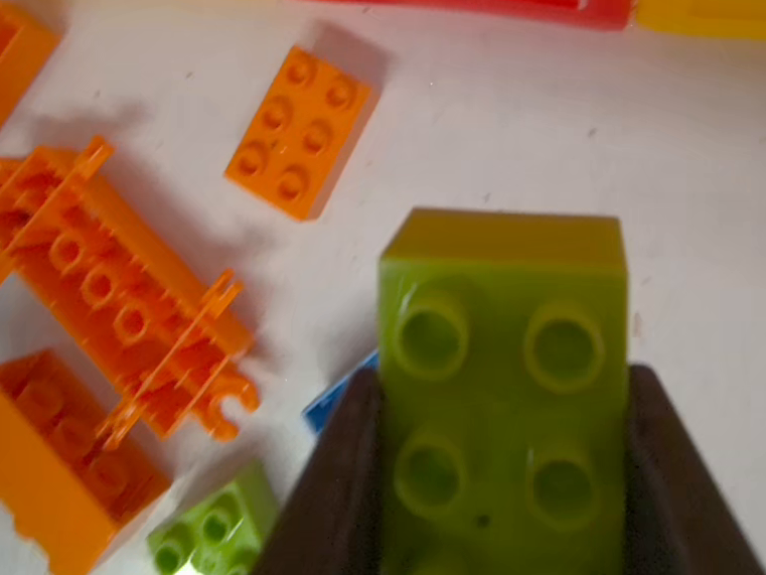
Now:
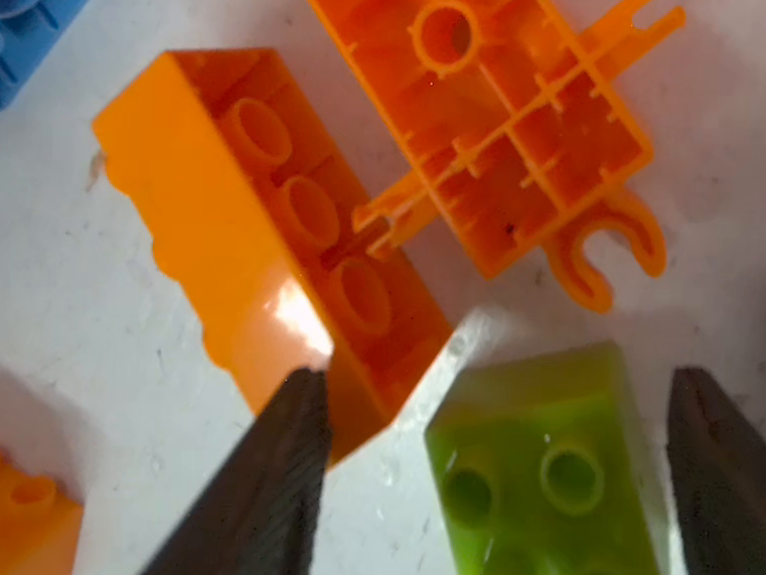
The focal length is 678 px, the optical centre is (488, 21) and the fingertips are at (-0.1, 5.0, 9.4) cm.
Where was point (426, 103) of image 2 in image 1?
[126, 358]
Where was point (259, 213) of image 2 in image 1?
[44, 447]
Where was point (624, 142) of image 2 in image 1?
[221, 350]
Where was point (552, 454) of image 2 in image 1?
[205, 521]
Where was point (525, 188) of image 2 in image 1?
[177, 388]
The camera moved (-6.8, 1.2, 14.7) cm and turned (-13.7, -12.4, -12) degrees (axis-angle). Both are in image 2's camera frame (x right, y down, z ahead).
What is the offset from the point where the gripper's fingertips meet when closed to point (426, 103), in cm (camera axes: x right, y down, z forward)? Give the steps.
Match in image 1: (126, 358)
Lens distortion: small
With the camera's turn undone = (126, 358) rotated by (13.7, 12.4, 12) degrees = (279, 101)
Parallax in x = 279 - 426 = -147 px
Pixels from centre = 279 - 488 = -209 px
Depth = (focal length * move right - pixels from centre * move ahead) / parallax = (678 * (-6.8) - (-209) * 14.7) / (-147) = (-4610.4 - (-3072.3)) / (-147) = -1538.1 / (-147) = 10.5 cm
Right of the camera = (x - centre x) * depth / focal length = (426 - 488) * 10.5 / 678 = -1.0 cm
Down from the camera = (y - centre y) * depth / focal length = (103 - 21) * 10.5 / 678 = 1.3 cm
From the fingertips = (right, down, depth) - fingertips = (-1.0, 1.3, 10.5) - (-0.1, 5.0, 9.4) = (-0.9, -3.7, 1.1) cm
Between the fingers? no
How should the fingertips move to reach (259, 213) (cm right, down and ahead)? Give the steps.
Match in image 1: (44, 447)
Lens distortion: small, but non-square pixels can throw off triangulation
Estimated depth: about 10.3 cm
Right of the camera: about -3.5 cm
Down from the camera: about 2.7 cm
From the fingertips = (right, down, depth) - fingertips = (-3.5, 2.7, 10.3) - (-0.1, 5.0, 9.4) = (-3.4, -2.3, 0.9) cm
Between the fingers? no
